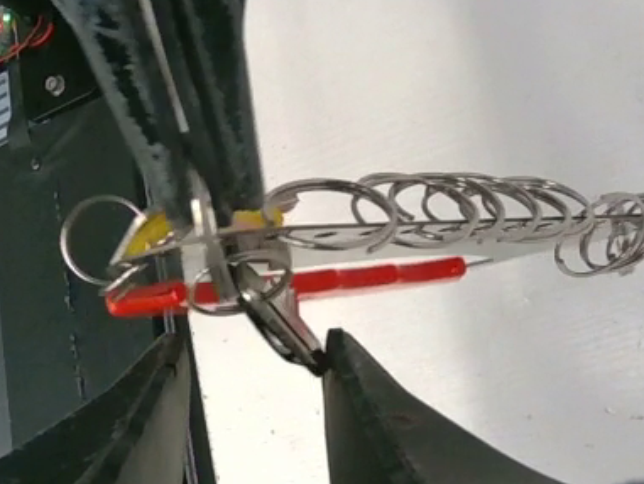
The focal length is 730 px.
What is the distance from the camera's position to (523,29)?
1.196ft

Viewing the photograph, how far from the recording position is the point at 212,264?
4.44 inches

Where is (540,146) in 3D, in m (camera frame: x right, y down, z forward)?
(0.101, -0.045, 0.353)

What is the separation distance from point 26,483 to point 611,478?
0.989 ft

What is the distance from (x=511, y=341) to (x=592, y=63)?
0.133m

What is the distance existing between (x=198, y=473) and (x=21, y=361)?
15.9cm

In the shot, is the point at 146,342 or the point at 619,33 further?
the point at 146,342

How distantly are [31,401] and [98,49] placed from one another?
43.6cm

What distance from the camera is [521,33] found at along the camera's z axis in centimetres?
36.4

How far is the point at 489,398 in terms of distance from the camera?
1.134 feet

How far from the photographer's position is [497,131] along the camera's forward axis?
36.3cm

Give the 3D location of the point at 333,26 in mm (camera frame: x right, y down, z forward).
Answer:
(5, -119, 410)

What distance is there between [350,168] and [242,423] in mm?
152

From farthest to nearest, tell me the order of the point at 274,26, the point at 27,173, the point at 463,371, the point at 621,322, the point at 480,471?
the point at 27,173, the point at 274,26, the point at 463,371, the point at 621,322, the point at 480,471

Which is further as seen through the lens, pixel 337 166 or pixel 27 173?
pixel 27 173

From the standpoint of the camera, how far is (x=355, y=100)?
15.67 inches

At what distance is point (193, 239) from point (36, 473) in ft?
0.140

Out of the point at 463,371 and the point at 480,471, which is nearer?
the point at 480,471

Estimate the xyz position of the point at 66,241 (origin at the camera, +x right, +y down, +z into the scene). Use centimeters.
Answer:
(-16.9, -0.1, 46.9)

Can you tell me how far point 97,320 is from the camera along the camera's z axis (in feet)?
1.485

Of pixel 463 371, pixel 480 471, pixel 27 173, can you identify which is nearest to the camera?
pixel 480 471

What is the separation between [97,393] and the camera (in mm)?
444

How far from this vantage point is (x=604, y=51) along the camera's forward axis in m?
0.347
